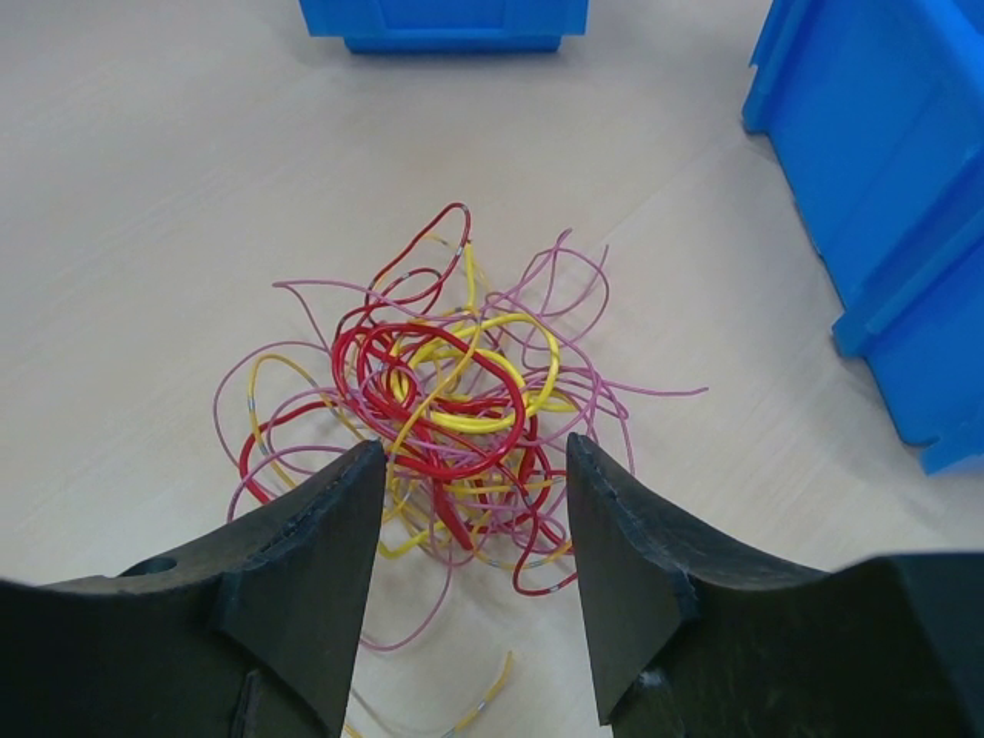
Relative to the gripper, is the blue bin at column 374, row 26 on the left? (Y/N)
Y
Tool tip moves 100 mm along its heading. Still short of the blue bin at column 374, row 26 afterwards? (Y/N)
Y
